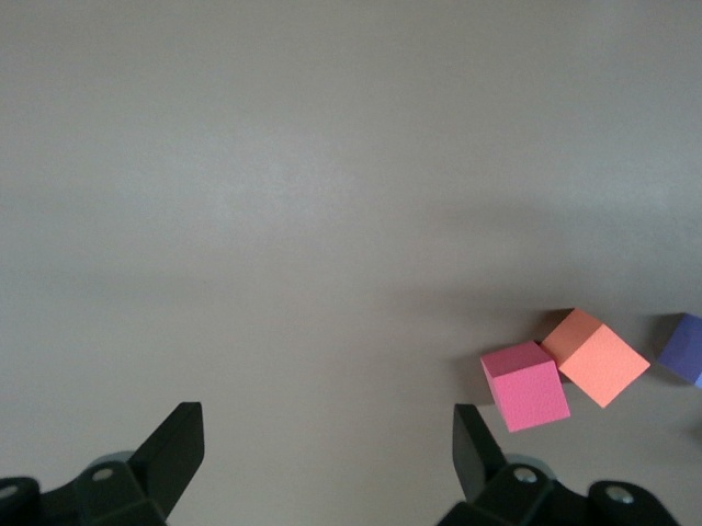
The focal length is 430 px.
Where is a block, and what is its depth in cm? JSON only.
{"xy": [520, 372], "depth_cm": 40.9}
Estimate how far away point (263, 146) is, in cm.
45.8
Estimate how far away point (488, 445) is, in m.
0.12
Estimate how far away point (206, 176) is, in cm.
46.9
